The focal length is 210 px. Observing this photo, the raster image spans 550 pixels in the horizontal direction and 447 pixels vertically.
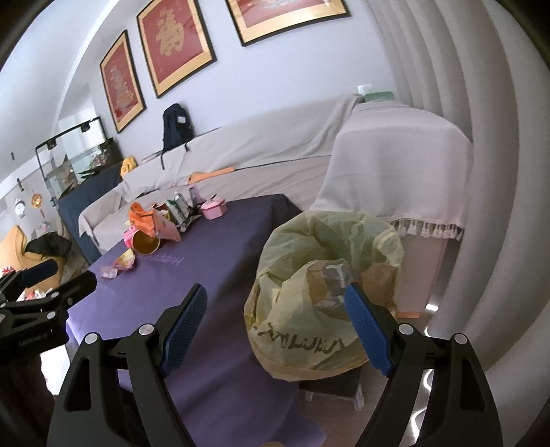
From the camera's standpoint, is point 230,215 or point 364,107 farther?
point 364,107

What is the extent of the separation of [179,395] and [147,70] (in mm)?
2213

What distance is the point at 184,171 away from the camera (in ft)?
4.612

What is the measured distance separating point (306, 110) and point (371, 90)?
0.420m

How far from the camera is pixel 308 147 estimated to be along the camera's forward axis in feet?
3.225

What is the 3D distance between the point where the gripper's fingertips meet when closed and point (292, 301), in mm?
106

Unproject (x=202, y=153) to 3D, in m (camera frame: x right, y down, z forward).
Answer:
(-0.474, -0.507, 1.270)

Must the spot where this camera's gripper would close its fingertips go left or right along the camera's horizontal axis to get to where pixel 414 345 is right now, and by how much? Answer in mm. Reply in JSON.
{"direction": "right", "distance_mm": 51}

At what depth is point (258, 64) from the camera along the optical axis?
1028mm

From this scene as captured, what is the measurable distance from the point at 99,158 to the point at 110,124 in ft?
1.431

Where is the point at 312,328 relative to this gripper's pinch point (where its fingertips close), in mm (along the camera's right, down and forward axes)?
(39, 69, 81)

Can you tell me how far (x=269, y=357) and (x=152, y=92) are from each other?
2114mm

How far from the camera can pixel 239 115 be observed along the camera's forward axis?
4.172 feet

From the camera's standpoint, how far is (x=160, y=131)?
1.570m

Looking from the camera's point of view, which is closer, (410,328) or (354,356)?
(410,328)

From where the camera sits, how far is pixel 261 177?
0.856 m

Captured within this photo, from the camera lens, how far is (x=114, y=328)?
244mm

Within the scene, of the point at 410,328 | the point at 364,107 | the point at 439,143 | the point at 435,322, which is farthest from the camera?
the point at 364,107

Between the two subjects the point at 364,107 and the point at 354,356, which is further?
the point at 364,107

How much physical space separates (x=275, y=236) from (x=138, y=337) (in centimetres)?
30.2

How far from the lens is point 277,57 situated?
3.183 ft

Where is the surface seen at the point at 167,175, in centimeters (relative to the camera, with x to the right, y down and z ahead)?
(-86.3, -44.5, 149.8)

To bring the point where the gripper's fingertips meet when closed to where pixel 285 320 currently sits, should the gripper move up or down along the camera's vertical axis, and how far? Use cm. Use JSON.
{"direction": "down", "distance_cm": 5.9}

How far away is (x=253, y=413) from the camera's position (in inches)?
7.45

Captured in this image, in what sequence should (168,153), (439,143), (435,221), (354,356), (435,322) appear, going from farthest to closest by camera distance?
(168,153), (435,322), (435,221), (439,143), (354,356)

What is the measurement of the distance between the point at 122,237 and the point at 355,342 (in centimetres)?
136.1

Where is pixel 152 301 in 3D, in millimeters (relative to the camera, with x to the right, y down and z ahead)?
(-199, 113, 290)
